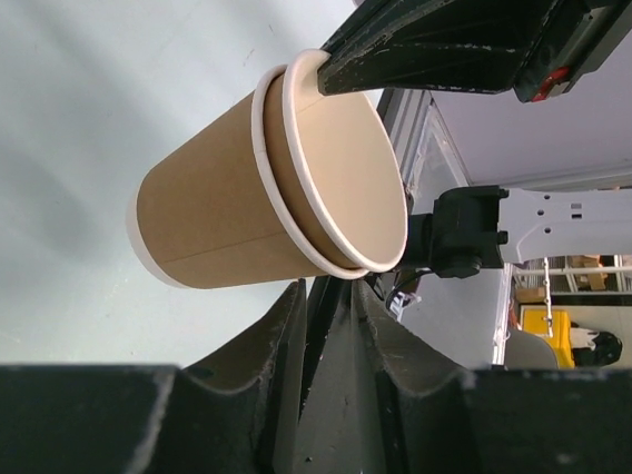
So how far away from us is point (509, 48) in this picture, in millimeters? about 161 mm
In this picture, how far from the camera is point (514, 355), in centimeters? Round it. about 136 cm
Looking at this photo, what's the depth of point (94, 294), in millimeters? about 260 mm
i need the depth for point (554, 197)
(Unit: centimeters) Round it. about 39 cm
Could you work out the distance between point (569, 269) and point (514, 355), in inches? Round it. about 120 in
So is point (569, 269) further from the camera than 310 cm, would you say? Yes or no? yes
